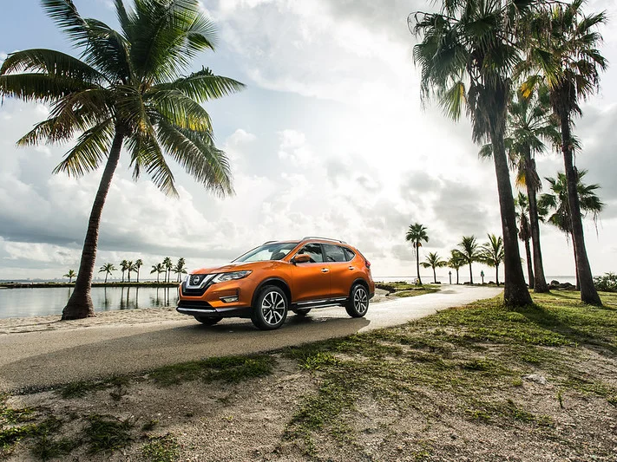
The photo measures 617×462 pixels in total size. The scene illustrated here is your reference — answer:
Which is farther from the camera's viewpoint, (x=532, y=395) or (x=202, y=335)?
(x=202, y=335)

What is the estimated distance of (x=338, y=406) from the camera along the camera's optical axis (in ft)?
10.8

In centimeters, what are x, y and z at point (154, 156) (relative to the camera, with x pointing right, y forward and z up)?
(-588, 1398, 285)

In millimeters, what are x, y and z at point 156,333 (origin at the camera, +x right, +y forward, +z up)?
(-2923, 7021, -1973)

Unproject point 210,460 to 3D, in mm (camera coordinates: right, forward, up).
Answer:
(-654, 2433, -1532)

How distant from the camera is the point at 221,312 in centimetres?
679

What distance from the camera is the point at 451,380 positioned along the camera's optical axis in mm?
4048

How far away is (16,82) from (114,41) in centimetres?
328

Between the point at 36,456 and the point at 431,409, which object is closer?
the point at 36,456

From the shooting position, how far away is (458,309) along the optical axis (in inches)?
441

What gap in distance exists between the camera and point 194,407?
10.5ft

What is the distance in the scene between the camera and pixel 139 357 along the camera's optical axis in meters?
4.84

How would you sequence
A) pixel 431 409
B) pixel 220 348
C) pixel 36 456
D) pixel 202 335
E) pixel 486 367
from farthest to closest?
pixel 202 335 > pixel 220 348 > pixel 486 367 > pixel 431 409 > pixel 36 456

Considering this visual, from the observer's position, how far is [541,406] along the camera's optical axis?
350cm

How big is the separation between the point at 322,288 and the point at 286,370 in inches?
163

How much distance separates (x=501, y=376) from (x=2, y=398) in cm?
509

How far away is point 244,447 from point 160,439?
63cm

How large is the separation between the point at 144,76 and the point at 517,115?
65.1 feet

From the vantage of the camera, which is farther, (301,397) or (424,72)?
(424,72)

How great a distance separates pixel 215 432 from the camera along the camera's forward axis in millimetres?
2784

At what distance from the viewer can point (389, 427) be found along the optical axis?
2.94m

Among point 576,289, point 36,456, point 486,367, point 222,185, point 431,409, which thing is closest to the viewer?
point 36,456

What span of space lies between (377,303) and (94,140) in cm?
1248
